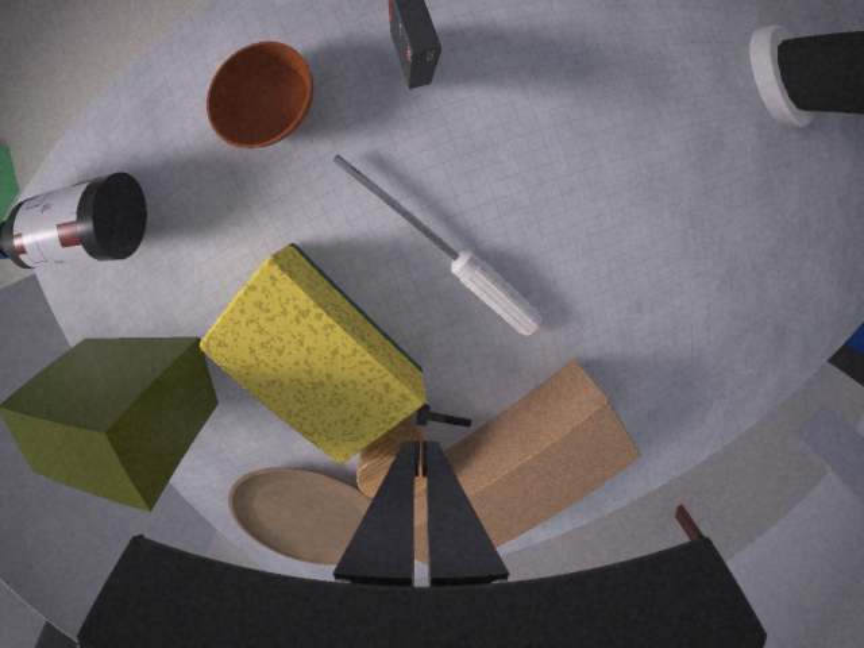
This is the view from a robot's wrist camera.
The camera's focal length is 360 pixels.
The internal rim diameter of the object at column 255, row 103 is 5.2 centimetres.
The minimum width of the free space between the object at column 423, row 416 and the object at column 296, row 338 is 1.5 centimetres.
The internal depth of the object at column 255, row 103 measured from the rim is 2.1 centimetres.
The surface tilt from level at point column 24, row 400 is 90 deg.
